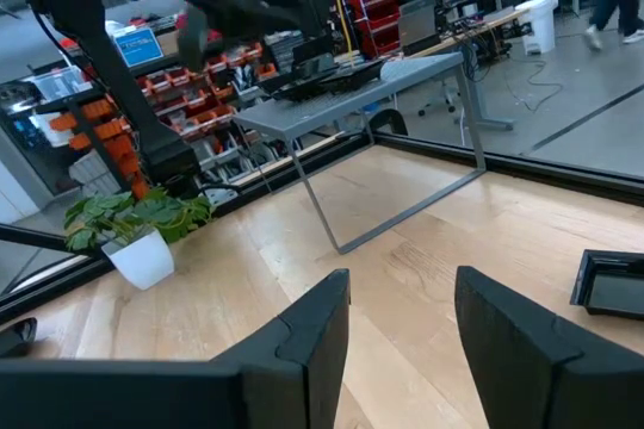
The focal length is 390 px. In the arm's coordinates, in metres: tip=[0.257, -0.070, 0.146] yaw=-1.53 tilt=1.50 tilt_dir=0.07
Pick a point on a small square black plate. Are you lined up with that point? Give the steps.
Small square black plate: at (631, 285)
Going straight down, the gripper lands: below the image
Gap right in the image ≈ 0.134 m
Gap up in the image ≈ 0.131 m
Image right, in the arm's axes = (cos(yaw), sin(yaw)) = (cos(-1.53), sin(-1.53)) = (0.041, -0.999)
Image up, in the arm's axes = (-sin(yaw), cos(yaw)) = (0.999, 0.041)
Move = gap right × image right + gap up × image up = 0.134 × (0.041, -0.999) + 0.131 × (0.999, 0.041) = (0.136, -0.128) m
Goal = tip + move = (0.257, -0.070) + (0.136, -0.128) = (0.393, -0.198) m
Distance to move = √(0.136² + (-0.128)²) = 0.187 m
Lined up (within 0.02 m)? 0.187 ≥ 0.02, so no
